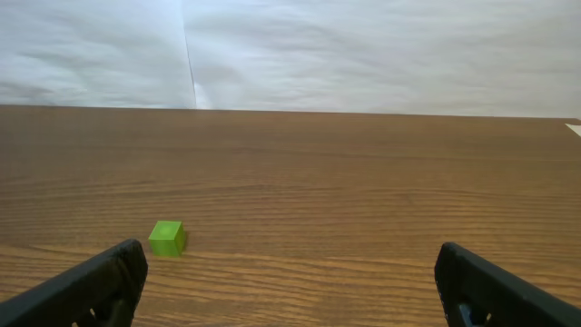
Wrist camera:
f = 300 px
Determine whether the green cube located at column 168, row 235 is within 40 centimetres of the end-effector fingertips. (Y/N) Y.
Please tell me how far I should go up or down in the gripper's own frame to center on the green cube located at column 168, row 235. 12.8 centimetres down.
